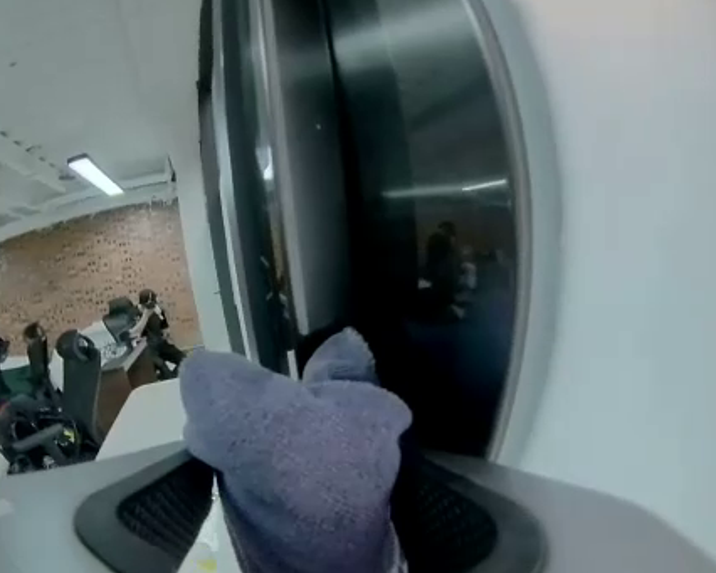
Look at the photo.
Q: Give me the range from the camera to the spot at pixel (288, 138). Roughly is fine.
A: It's about 4 inches away.
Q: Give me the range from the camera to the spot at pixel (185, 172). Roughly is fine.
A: It's about 86 inches away.
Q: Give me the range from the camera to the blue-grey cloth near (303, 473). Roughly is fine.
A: It's about 2 inches away.
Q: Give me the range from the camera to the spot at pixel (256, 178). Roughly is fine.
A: It's about 5 inches away.
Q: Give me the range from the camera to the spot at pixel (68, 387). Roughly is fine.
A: It's about 29 inches away.
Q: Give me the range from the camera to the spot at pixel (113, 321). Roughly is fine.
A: It's about 79 inches away.
